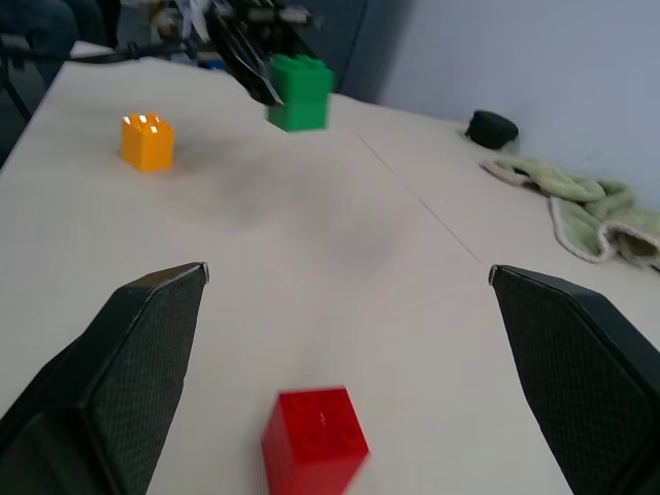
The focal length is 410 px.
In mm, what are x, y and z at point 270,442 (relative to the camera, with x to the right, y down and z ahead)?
(-23, 85, 172)

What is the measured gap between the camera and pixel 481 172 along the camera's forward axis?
2.195 feet

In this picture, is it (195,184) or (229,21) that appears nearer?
(229,21)

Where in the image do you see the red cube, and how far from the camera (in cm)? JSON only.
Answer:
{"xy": [315, 440], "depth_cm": 15.5}

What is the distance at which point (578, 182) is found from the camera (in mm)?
722

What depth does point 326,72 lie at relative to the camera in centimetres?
29.2

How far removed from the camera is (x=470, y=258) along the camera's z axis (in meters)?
0.400

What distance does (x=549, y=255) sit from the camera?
46.4 centimetres

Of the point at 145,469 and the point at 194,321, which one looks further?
the point at 194,321

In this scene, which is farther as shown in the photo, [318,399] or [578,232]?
[578,232]

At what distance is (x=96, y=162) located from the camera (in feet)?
1.130

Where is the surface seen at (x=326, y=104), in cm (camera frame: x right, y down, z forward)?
(0.1, -10.3, 30.8)

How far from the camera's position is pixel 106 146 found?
37.2cm

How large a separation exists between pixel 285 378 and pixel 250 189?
21.0 cm

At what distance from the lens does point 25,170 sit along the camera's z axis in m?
0.306

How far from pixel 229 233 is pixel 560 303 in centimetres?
26.7

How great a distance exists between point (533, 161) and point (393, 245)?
1.479ft

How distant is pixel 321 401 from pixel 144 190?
0.242 m
